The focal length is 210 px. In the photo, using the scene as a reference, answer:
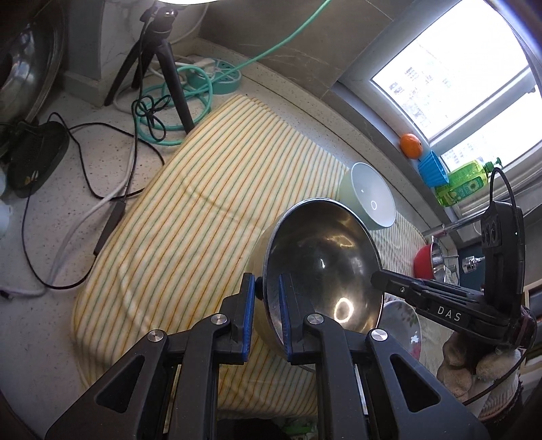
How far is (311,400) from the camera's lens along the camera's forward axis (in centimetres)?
19.3

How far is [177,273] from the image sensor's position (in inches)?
7.46

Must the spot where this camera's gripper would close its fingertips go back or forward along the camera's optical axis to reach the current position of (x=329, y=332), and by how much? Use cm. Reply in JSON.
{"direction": "back", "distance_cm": 6.2}

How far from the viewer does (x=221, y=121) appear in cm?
27.3

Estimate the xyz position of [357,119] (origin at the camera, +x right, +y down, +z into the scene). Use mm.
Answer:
(221, -259, 430)

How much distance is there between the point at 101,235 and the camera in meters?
0.169

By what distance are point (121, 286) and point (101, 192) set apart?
13.0 centimetres

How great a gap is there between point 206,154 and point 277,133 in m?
0.138

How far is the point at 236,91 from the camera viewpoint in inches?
14.75

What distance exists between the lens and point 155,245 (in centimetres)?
18.8

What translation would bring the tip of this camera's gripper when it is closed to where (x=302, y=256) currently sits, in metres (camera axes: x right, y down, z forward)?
(0.032, -0.006, 0.057)

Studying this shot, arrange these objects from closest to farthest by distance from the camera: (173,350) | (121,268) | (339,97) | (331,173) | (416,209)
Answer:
(173,350) < (121,268) < (331,173) < (339,97) < (416,209)

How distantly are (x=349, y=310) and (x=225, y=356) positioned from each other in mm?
159

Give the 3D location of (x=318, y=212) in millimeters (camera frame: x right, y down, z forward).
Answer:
(47, -12, 185)

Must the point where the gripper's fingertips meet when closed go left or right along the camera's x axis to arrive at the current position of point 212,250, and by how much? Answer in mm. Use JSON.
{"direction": "left", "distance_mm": 58}

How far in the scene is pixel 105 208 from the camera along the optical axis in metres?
0.198

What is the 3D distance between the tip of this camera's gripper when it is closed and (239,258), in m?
0.098

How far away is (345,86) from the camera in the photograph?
453mm

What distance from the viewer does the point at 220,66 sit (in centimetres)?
34.4

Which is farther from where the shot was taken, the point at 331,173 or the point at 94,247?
the point at 331,173

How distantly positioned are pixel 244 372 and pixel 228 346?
16.0 cm

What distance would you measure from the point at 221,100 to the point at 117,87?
0.202 metres

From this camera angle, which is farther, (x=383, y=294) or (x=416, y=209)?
(x=416, y=209)

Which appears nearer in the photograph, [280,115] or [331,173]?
[331,173]

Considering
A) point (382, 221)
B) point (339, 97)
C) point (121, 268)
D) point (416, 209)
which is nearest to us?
point (121, 268)

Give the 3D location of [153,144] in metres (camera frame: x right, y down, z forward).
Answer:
(-0.166, -0.117, 0.254)

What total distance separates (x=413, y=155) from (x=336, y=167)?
28.9 cm
